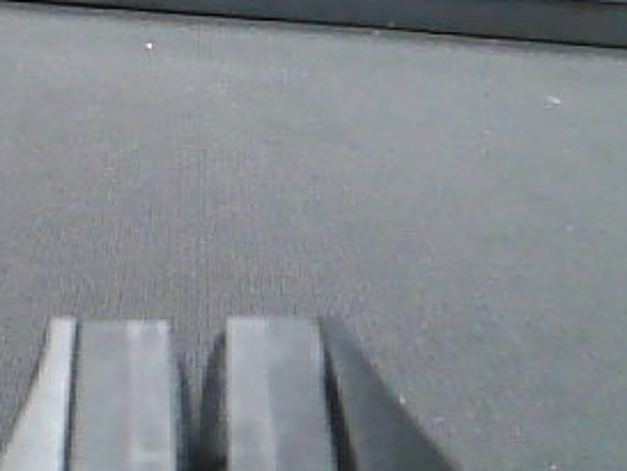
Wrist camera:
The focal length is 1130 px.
| the spot at (409, 354) distance to camera | 0.486 metres |
| deeper object, the spot at (338, 74) vs the spot at (233, 198) | The spot at (338, 74) |
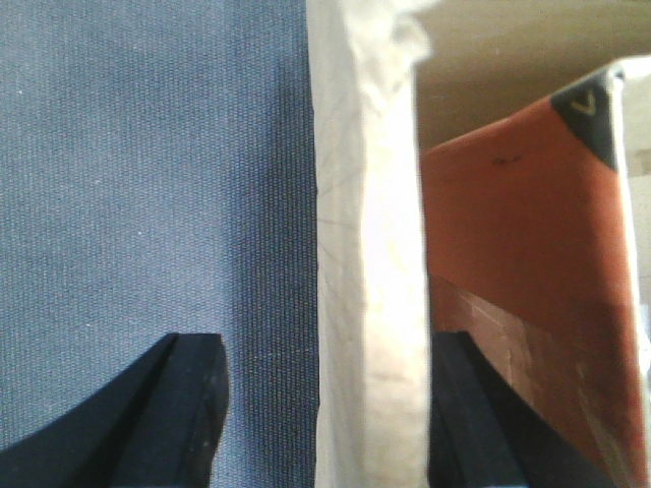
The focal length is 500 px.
| the spot at (268, 154) distance to camera | 0.248 metres |
| deeper object, the spot at (234, 319) vs the spot at (454, 381) | The spot at (234, 319) |
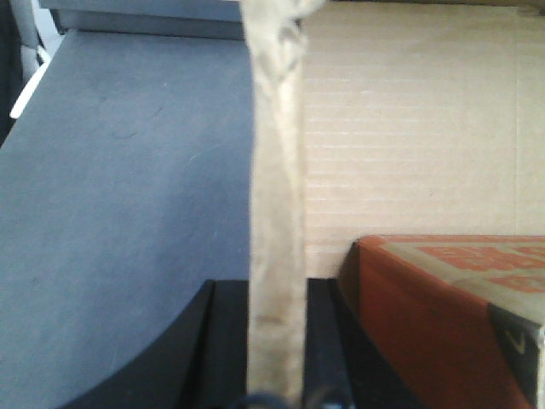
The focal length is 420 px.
| the spot at (199, 217) distance to camera | 0.581 metres |
| deeper object, the spot at (207, 161) vs the spot at (272, 249) | The spot at (207, 161) |
